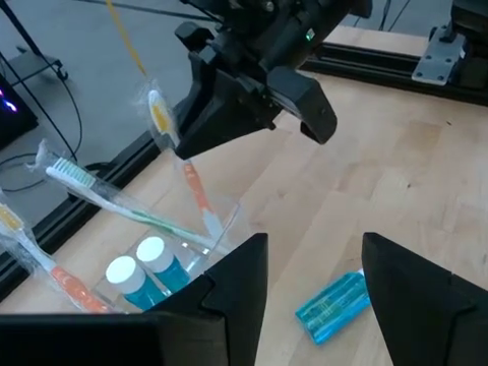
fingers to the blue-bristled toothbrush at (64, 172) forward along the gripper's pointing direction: 13 cm
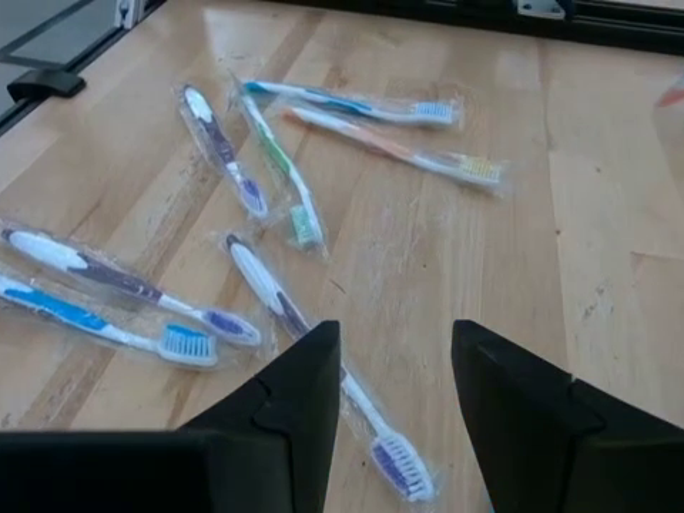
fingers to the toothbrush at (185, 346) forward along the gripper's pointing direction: 10 cm
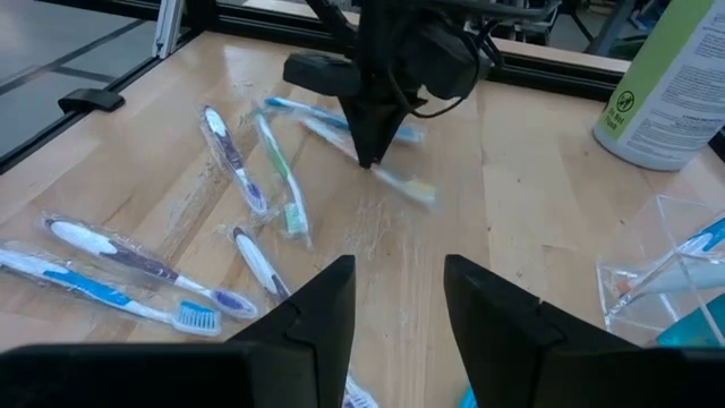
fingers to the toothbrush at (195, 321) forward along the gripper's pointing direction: 9 cm
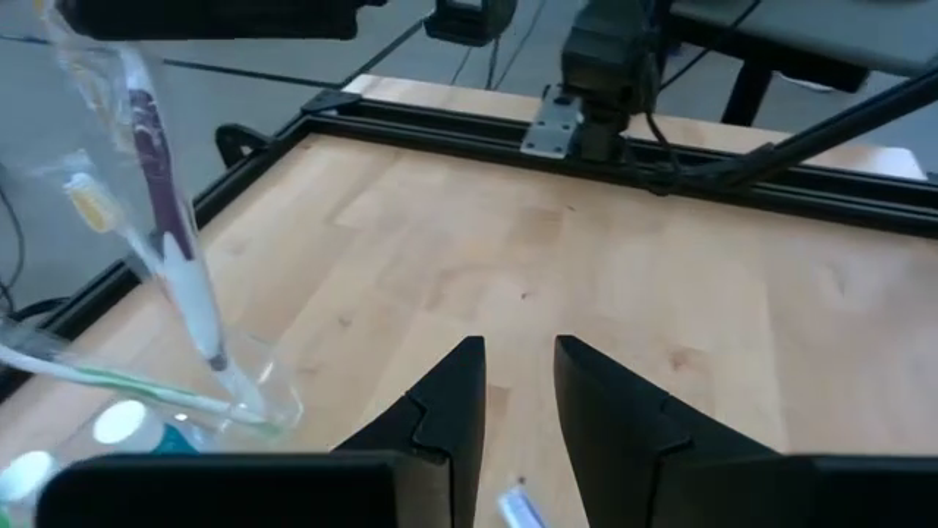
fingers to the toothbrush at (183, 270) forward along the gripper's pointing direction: 7 cm
